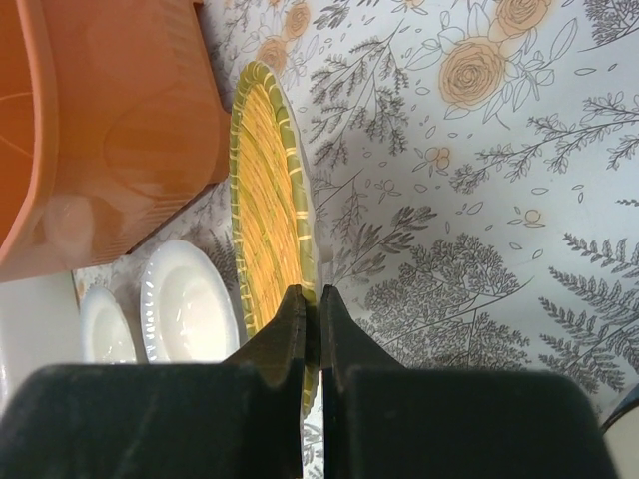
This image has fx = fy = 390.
Q1. Compute the depth of pixel <217, 153> in camera coordinates. In inches, please. Reply in plain English.
A1. About 14.0 inches.

Q2. Compute the depth of pixel <52, 67> in camera coordinates. In inches, please. Reply in plain English.
A2. About 9.4 inches.

Q3. Compute the depth of pixel <101, 70> in camera coordinates. In inches, please. Reply in plain English.
A3. About 10.6 inches.

Q4. Compute the depth of pixel <156, 24> in camera coordinates. In inches, please. Reply in plain English.
A4. About 12.6 inches.

Q5. Compute the depth of pixel <424, 32> in camera coordinates. In inches, please. Reply in plain English.
A5. About 9.8 inches.

